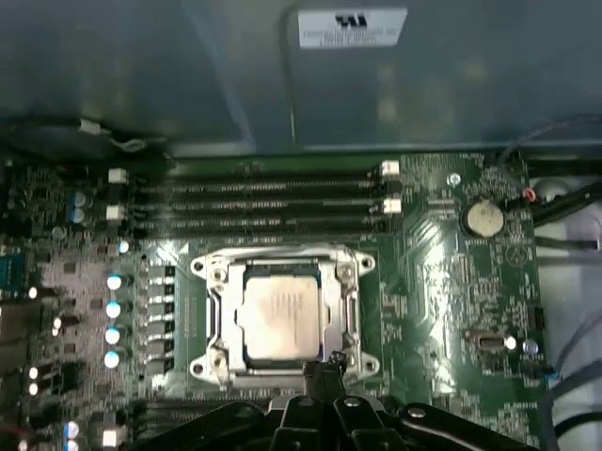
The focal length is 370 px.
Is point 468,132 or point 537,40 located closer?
point 537,40

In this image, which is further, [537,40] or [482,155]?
[482,155]

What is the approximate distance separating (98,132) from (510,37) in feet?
0.586

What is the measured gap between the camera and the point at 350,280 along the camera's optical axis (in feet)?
0.671

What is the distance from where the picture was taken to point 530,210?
214 mm

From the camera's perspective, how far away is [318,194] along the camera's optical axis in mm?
213

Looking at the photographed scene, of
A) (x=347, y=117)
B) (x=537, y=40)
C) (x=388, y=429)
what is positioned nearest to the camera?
(x=388, y=429)

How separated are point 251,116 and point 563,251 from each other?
202 mm

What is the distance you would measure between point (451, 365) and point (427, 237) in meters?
0.071

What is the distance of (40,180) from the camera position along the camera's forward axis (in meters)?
0.220

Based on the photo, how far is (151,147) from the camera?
8.24 inches

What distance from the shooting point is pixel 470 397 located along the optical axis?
0.661 ft

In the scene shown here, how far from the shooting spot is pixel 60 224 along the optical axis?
217 mm

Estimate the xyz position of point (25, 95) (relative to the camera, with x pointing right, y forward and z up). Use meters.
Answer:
(-0.109, 0.147, 0.054)

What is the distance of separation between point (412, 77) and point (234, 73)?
0.066m

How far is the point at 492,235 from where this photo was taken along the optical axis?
0.676 feet

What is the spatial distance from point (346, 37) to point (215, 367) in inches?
6.72

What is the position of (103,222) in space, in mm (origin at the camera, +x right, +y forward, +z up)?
(-114, 216, 5)

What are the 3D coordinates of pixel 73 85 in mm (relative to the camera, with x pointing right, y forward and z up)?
(-87, 142, 56)

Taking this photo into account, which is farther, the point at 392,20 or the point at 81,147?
the point at 81,147

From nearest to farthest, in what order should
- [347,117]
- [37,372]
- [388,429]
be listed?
[388,429] → [347,117] → [37,372]

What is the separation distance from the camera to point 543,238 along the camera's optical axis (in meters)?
0.224

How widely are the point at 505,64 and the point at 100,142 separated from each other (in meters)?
0.190
